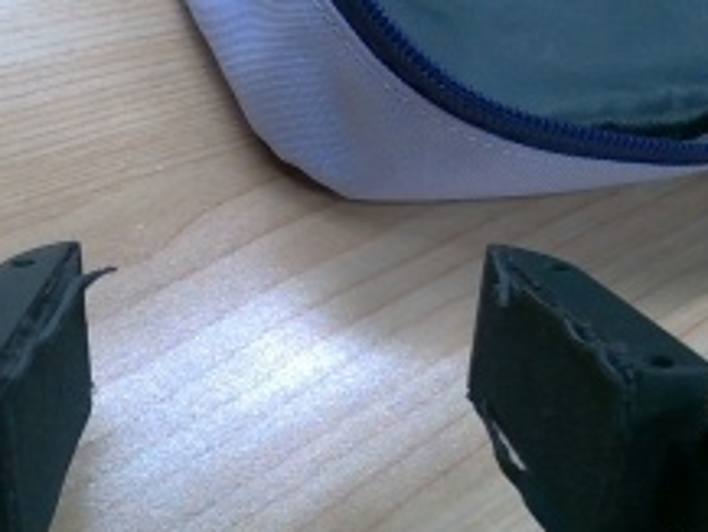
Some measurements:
What's the range from the camera to pixel x=96, y=419?
[A] 57 millimetres
[B] 117 millimetres
-> B
What's the range from the camera to pixel x=265, y=135?
[A] 152 millimetres
[B] 323 millimetres
[C] 72 millimetres
-> A
What's the range from the camera to pixel x=634, y=112?
[A] 189 millimetres
[B] 106 millimetres
-> A
What's the range from the camera to pixel x=699, y=256?
[A] 394 millimetres
[B] 183 millimetres
-> B
What's the range from the camera to pixel x=200, y=432?
[A] 69 millimetres
[B] 122 millimetres
-> B
